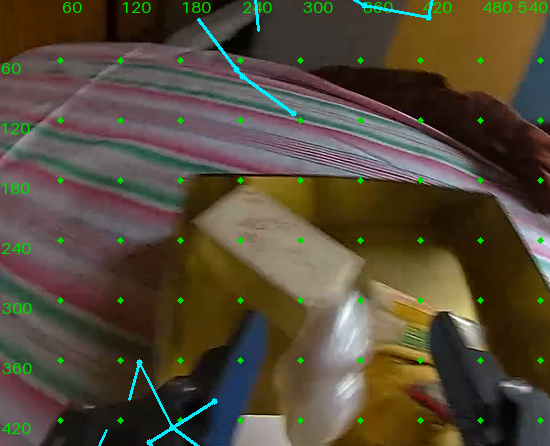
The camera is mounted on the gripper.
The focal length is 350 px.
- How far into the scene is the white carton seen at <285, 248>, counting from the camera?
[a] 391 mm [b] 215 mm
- [b]
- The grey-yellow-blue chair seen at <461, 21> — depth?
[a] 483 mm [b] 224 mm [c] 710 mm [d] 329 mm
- [c]
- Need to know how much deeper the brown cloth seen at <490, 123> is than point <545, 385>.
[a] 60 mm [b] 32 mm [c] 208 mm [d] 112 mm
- [c]
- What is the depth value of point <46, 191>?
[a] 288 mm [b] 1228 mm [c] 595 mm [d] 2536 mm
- [a]
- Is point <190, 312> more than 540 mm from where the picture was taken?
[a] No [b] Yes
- [a]
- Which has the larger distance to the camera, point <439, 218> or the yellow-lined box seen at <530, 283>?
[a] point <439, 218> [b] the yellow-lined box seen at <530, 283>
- [a]
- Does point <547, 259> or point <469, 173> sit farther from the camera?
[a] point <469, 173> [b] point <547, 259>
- [a]
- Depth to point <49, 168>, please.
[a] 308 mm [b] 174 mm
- [a]
